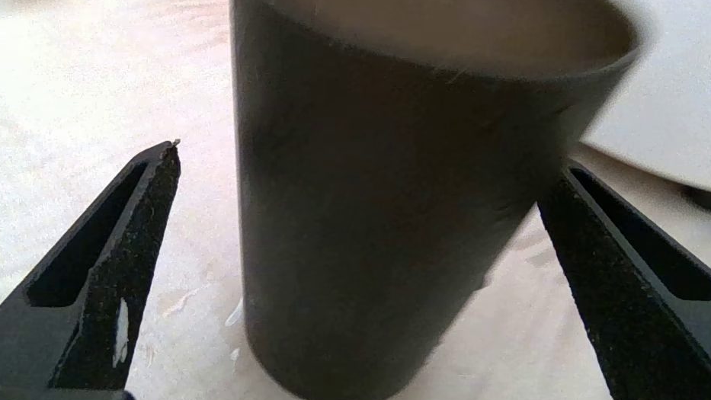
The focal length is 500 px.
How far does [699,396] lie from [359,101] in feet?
0.21

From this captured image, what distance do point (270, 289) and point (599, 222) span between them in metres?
0.07

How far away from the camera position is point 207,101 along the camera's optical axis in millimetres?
245

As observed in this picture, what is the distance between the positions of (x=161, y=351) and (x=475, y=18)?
0.421 ft

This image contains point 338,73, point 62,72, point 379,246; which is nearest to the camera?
point 338,73

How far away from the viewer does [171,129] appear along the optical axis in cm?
22.3

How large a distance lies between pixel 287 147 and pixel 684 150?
0.23m

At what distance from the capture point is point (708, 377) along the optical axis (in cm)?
7.4

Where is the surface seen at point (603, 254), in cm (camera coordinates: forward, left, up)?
(9.8, -4.6, -1.0)

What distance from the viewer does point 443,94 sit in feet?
0.25

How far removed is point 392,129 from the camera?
82 mm

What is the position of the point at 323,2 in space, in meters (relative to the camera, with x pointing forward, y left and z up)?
(0.126, 0.008, 0.051)

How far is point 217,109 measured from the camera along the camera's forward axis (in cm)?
24.2

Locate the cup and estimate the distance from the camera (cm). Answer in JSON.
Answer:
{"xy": [387, 203], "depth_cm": 9.3}

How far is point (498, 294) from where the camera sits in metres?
0.19

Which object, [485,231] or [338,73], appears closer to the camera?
[338,73]

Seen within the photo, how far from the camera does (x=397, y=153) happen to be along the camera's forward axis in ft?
0.28

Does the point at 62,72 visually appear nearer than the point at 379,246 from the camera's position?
No
